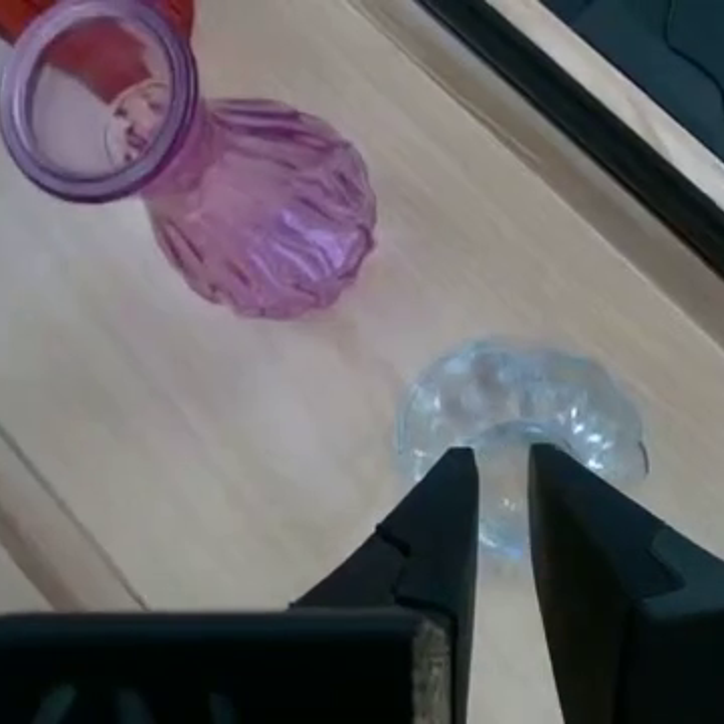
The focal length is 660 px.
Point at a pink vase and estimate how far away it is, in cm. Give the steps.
Position in the image: (246, 173)
Edge pixels: (16, 46), (357, 270)
Size in pixels = √((357 - 16)² + (270 - 46)²) = 408 px
True size ≈ 9.0 cm
Depth = focal length · true size / size in pixels = 660 · 9.0 / 408 = 14.6 cm
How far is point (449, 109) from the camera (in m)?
0.22
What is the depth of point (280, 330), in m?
0.22
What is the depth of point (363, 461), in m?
0.22
